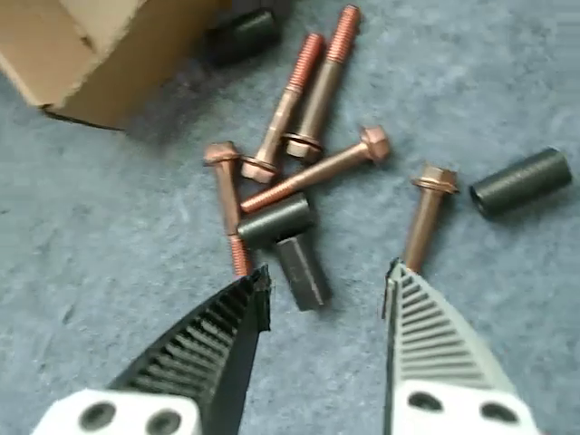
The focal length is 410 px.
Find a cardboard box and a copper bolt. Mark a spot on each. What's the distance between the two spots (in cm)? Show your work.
Cardboard box: at (95, 65), depth: about 16.9 cm
Copper bolt: at (373, 147), depth: about 17.7 cm
Offset across the image: about 12.1 cm
Depth offset = 17.7 - 16.9 = 0.8 cm
Total distance = sqrt(offset across the image^2 + depth offset^2) = sqrt(12.1^2 + 0.8^2) = 12.1 cm
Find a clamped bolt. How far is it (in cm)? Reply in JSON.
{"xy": [222, 156], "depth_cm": 19.4}
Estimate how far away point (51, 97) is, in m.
0.177
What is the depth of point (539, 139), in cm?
17.6
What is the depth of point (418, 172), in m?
0.188
